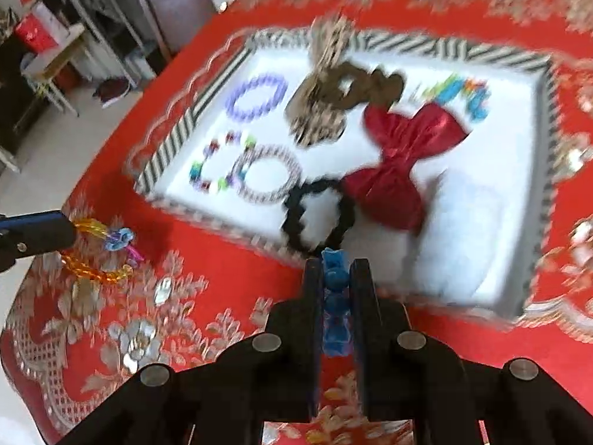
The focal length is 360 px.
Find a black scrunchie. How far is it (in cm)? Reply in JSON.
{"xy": [293, 224], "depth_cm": 27.1}
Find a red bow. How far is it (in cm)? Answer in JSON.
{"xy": [384, 192], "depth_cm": 25.6}
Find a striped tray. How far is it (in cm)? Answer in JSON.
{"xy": [508, 152], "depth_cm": 26.3}
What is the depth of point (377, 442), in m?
0.174
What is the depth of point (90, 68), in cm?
235.9
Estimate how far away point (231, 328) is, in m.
0.242
